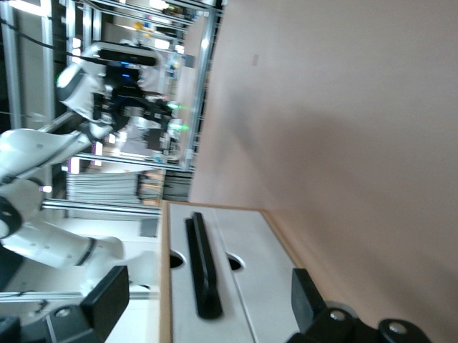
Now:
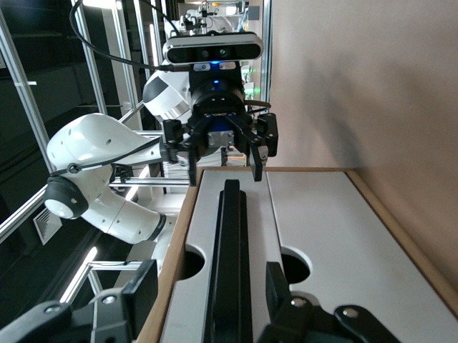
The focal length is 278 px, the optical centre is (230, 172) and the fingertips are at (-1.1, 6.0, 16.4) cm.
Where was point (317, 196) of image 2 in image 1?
[244, 226]
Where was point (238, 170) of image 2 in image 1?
[193, 205]
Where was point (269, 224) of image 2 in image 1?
[218, 240]
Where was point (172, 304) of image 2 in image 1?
[173, 279]
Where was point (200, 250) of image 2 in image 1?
[180, 254]
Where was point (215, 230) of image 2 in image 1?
[188, 243]
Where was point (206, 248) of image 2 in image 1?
[183, 253]
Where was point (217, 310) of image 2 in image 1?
[208, 276]
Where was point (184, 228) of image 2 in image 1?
[167, 240]
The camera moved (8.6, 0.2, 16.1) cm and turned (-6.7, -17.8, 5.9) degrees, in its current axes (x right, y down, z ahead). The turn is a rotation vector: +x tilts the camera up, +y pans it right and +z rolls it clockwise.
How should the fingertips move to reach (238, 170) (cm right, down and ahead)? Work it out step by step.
In image 1: (193, 205)
Lens distortion: small
Without the rotation = (193, 205) rotated by (6.7, 17.8, -5.9) degrees = (282, 171)
Parallax in x = 282 − 238 = 44 px
Pixels from centre = 282 − 230 = 52 px
Depth = (focal length × move right − pixels from centre × move ahead) / parallax = (278 × 8.6 − 52 × 16.1) / 44 = (2390.8 − 837.2) / 44 = 1553.6 / 44 = 35.3 cm
Right of the camera = (x − centre x) × depth / focal length = (238 − 230) × 35.3 / 278 = 1.0 cm
Down from the camera = (y − centre y) × depth / focal length = (170 − 172) × 35.3 / 278 = -0.3 cm
From the fingertips = (right, down, depth) − fingertips = (1.0, -0.3, 35.3) − (-1.1, 6.0, 16.4) = (2.1, -6.3, 18.9) cm
Between the fingers? no
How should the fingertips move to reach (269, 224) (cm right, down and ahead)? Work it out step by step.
In image 1: (218, 240)
Lens distortion: small
Without the rotation = (218, 240) rotated by (6.7, 17.8, -5.9) degrees = (311, 204)
Parallax in x = 311 − 269 = 42 px
Pixels from centre = 311 − 230 = 81 px
Depth = (focal length × move right − pixels from centre × move ahead) / parallax = (278 × 8.6 − 81 × 16.1) / 42 = (2390.8 − 1304.1) / 42 = 1086.7 / 42 = 25.9 cm
Right of the camera = (x − centre x) × depth / focal length = (269 − 230) × 25.9 / 278 = 3.6 cm
Down from the camera = (y − centre y) × depth / focal length = (224 − 172) × 25.9 / 278 = 4.8 cm
From the fingertips = (right, down, depth) − fingertips = (3.6, 4.8, 25.9) − (-1.1, 6.0, 16.4) = (4.7, -1.2, 9.5) cm
Between the fingers? no
